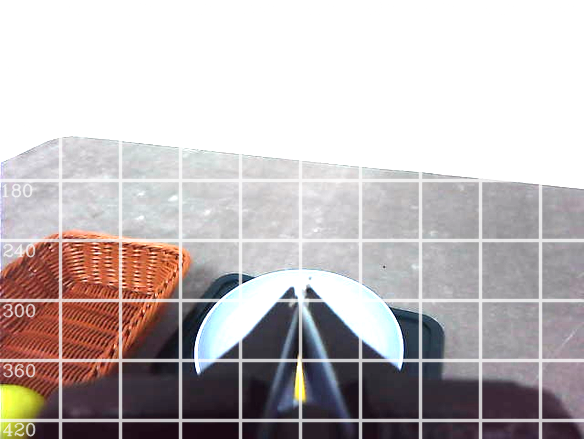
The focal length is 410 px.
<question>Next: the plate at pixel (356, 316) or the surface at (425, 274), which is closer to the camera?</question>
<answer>The plate at pixel (356, 316)</answer>
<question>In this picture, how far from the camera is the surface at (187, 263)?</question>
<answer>458 millimeters</answer>
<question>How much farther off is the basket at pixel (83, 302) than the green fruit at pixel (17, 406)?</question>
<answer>165 millimeters</answer>
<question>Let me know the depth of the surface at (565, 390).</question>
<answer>377 millimeters</answer>
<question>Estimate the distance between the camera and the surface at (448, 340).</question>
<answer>430 millimeters</answer>
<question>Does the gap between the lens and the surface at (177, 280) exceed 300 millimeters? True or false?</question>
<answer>True</answer>
